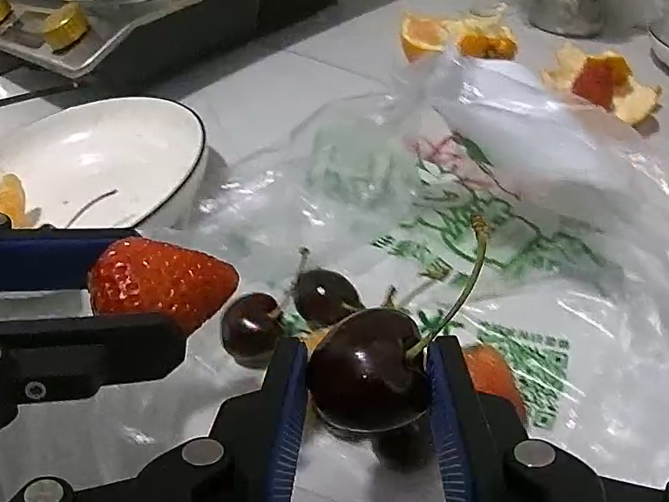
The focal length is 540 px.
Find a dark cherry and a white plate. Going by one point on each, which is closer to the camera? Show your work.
Dark cherry: at (365, 385), depth ≈ 11.0 cm
White plate: at (123, 161), depth ≈ 33.3 cm
Depths: 11.0 < 33.3
Closer: dark cherry
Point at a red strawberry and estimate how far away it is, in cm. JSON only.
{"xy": [138, 274], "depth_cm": 12.6}
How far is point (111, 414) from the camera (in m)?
0.191
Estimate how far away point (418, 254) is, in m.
0.265
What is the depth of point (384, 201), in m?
0.288
